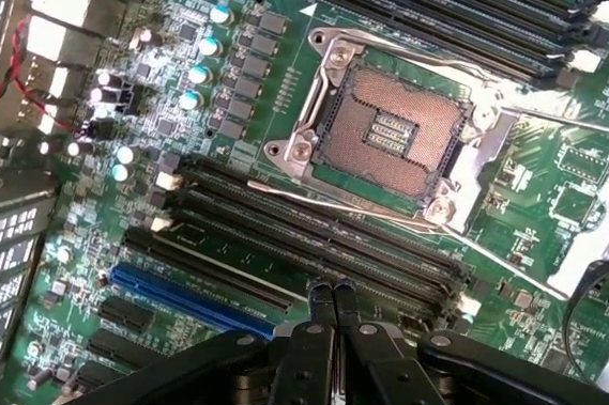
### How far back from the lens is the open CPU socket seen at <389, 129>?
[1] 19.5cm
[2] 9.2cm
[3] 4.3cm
1

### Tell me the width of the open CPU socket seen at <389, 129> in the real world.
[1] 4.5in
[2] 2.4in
2

